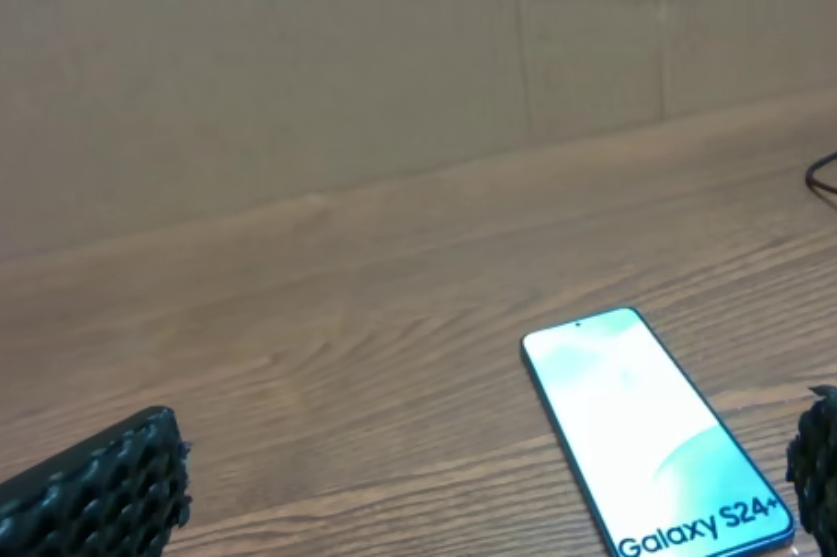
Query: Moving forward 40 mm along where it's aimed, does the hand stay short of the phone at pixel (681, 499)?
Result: yes
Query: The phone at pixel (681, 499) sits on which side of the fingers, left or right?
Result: right
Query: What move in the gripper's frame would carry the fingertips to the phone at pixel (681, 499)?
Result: 89 mm right / 143 mm down / 106 mm forward
